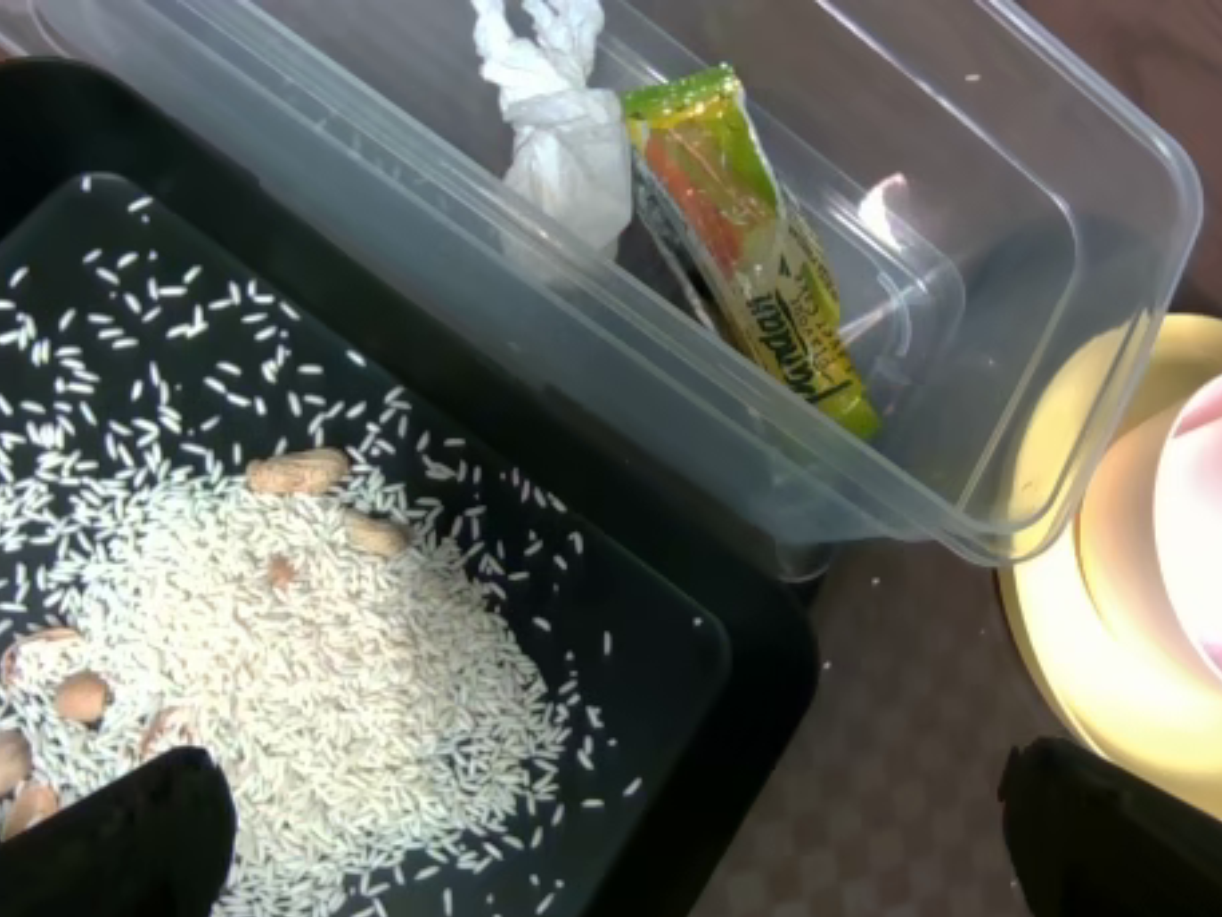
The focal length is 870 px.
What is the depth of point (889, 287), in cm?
31.3
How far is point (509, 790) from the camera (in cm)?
25.3
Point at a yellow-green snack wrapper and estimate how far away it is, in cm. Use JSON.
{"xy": [731, 231], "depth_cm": 27.8}
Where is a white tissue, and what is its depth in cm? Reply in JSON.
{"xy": [570, 172], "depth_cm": 25.2}
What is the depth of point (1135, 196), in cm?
23.5
